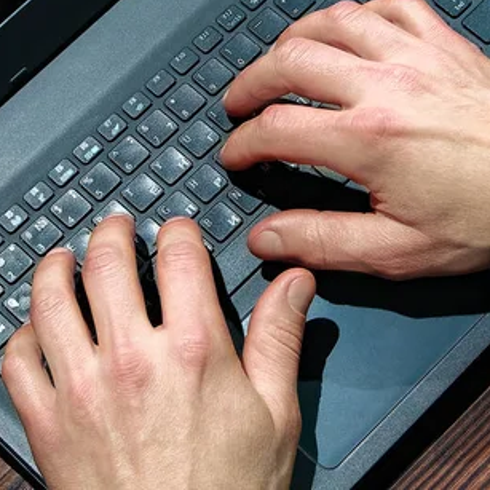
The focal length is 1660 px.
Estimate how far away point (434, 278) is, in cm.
74.8
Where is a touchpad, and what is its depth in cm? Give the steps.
Location: (375, 351)
Edge pixels: (300, 447), (466, 276)
Span in pixels = √((466 − 300)² + (447 − 276)²) = 238 px
Physical span ≈ 10.6 cm
Distance from the camera = focal length × physical span / span in pixels = 1660 × 10.6 / 238 = 73.9 cm
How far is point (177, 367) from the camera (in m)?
0.70
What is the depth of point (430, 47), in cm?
76.3
